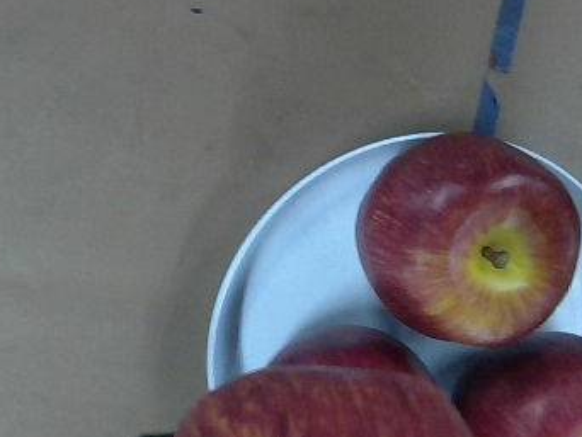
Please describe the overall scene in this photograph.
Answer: Several red apples are gathered on and above a pale, round plate, with some of them cut off by the edges of the frame. The plate rests on a plain brownish surface, and pieces of blue tape are visible near the top right.
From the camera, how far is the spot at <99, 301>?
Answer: 32.8 cm
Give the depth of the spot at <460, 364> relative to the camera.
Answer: 33.9 cm
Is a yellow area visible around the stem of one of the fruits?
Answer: Yes, one fruit has a yellow area around its stem.
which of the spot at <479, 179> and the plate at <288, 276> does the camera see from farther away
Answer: The plate at <288, 276>
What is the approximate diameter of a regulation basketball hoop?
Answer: Approximately 46 centimetres (18 inches)
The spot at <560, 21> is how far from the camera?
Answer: 33.0 cm
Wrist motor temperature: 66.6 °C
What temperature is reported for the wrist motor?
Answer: The wrist motor temperature is reported as 66.6 °C.
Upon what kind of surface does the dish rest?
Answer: A plain, brownish flat surface
